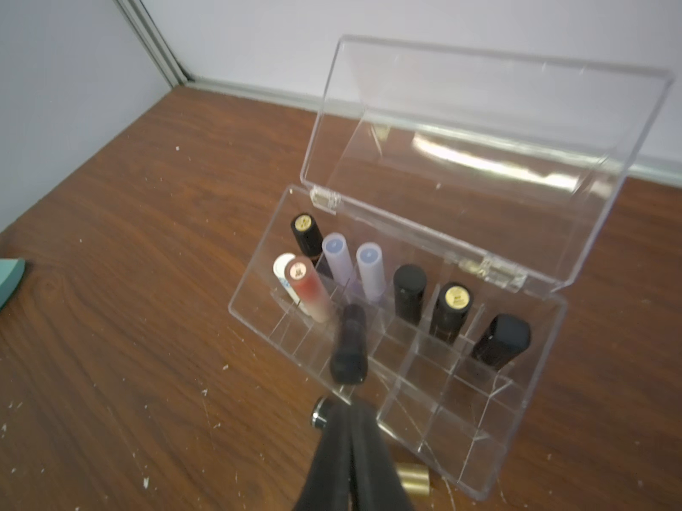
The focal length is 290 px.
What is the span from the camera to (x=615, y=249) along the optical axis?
0.843 feet

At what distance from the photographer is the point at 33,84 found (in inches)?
16.81

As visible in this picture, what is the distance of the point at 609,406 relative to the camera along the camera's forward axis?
19.8 cm

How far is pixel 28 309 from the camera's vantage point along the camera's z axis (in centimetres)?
34.0

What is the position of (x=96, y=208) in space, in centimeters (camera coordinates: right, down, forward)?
(-37.2, -6.7, 42.8)

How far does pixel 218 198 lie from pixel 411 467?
35.8 cm

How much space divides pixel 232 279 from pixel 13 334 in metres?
0.267

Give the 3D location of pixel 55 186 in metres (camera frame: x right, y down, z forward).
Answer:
(-0.494, -0.112, 0.485)

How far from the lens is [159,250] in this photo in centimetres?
35.7

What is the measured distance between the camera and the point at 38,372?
291 mm

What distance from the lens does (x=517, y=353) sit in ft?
0.561

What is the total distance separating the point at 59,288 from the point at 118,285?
0.087 m

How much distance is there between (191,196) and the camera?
402mm

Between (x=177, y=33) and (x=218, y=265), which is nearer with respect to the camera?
(x=218, y=265)

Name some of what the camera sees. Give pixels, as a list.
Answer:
- organizer (467, 443)

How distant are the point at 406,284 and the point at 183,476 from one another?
22.1 centimetres

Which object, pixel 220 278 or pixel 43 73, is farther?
pixel 43 73

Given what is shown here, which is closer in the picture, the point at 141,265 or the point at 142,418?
the point at 142,418
